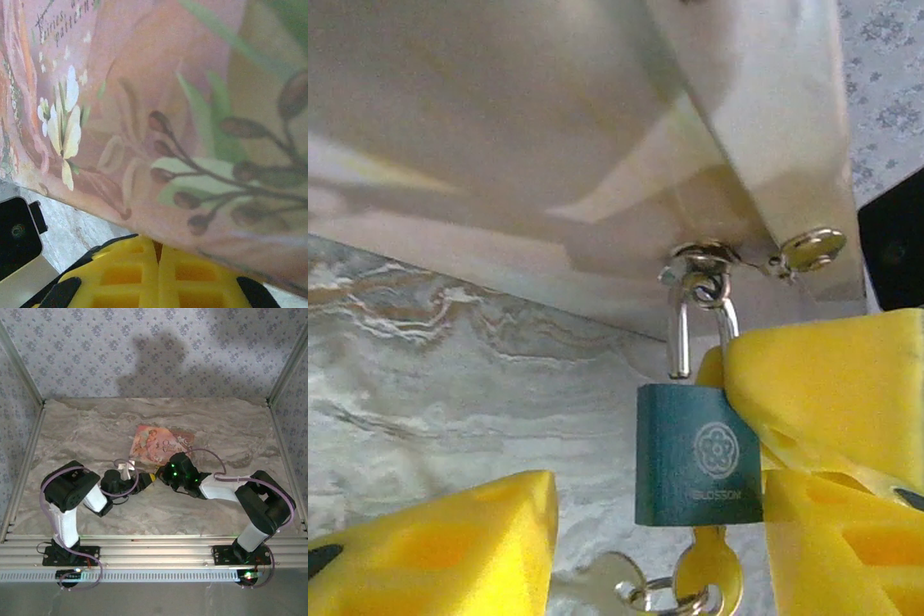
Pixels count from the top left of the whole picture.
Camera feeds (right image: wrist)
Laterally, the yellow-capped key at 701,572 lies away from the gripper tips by 8 mm right.
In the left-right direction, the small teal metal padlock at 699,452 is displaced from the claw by 7 mm right.
